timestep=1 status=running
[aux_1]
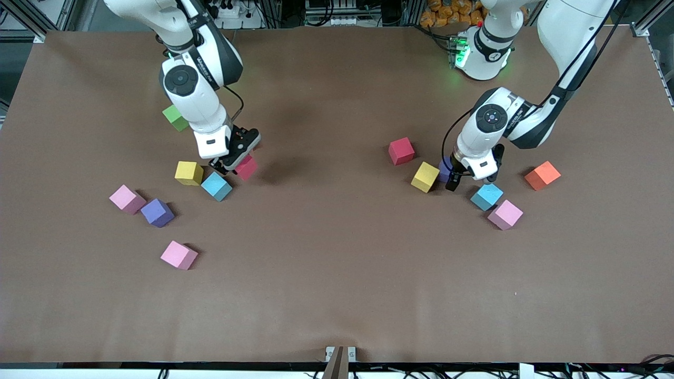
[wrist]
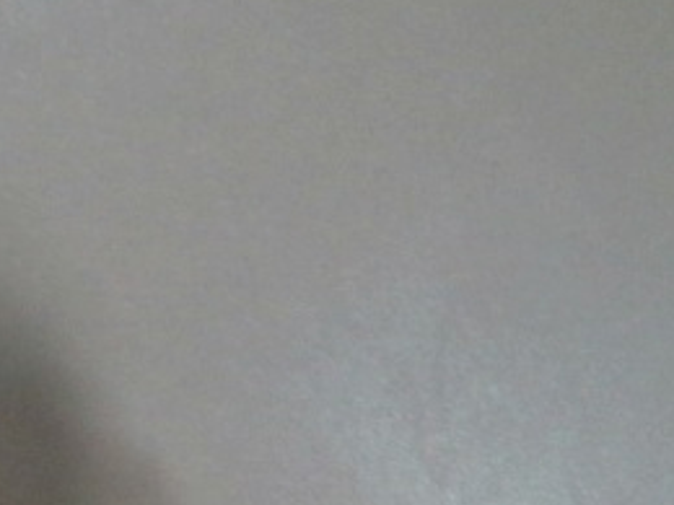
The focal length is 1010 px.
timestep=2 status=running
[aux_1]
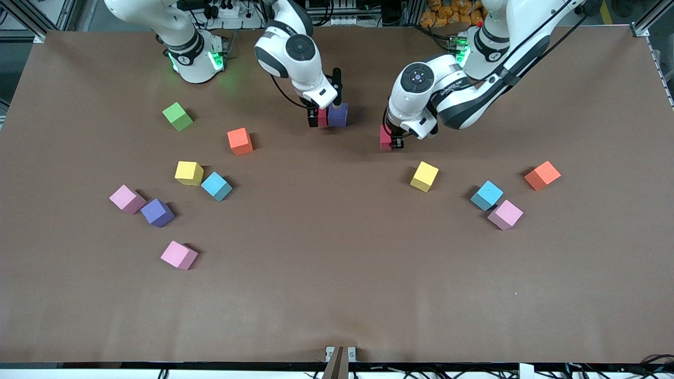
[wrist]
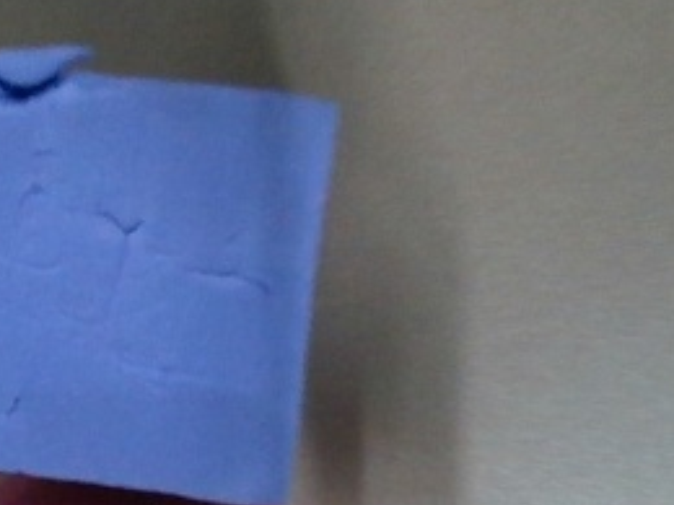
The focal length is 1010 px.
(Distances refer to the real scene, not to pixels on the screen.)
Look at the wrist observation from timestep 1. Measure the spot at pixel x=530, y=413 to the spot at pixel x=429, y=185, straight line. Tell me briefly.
Best guess: 0.071m.
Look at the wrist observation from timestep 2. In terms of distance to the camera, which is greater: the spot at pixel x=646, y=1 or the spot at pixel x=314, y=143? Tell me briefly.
The spot at pixel x=646, y=1 is the more distant one.
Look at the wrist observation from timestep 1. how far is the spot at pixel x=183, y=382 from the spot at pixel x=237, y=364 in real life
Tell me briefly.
0.016m or so.
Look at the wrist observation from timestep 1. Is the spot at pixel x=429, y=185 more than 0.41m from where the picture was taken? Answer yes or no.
no
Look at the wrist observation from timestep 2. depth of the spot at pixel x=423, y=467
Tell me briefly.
Roughly 0.201m.
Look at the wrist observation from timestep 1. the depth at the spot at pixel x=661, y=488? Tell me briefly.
0.294m from the camera.
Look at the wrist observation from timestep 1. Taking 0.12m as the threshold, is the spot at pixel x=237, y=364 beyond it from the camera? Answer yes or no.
yes
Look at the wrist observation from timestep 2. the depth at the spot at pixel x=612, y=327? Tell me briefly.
Its depth is about 0.201m.
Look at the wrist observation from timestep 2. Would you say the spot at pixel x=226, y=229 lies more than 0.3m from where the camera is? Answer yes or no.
no
